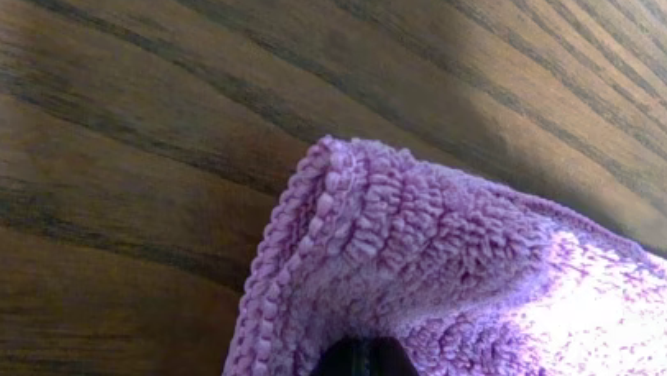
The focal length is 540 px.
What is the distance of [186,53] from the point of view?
0.076 metres

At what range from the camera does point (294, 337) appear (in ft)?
0.273

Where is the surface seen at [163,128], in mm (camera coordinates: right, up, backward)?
(-24, 8, -76)

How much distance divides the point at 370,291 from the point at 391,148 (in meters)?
0.027

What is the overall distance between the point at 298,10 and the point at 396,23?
2.0 cm

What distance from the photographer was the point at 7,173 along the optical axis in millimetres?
67

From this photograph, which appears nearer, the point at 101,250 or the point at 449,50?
the point at 101,250

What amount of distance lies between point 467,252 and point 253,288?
38 mm

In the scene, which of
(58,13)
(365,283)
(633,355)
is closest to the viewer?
(58,13)

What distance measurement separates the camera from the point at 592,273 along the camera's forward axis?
0.115m

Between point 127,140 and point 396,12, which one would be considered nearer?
point 127,140

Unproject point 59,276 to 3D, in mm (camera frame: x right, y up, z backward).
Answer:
(-36, -12, -72)

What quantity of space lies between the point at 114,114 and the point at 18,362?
34 millimetres

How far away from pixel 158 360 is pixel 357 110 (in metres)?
0.051

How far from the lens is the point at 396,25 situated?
0.314 ft

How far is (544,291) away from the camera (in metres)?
0.110

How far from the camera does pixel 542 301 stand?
0.112m

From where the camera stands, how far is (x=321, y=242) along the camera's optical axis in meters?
0.082

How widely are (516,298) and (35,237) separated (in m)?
0.085

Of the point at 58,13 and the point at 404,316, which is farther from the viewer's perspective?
the point at 404,316

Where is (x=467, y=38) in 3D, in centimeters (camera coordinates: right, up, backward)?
(2.7, 3.0, -10.6)

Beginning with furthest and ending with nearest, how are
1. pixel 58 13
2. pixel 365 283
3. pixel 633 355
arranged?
pixel 633 355
pixel 365 283
pixel 58 13

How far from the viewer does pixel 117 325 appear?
0.077 metres
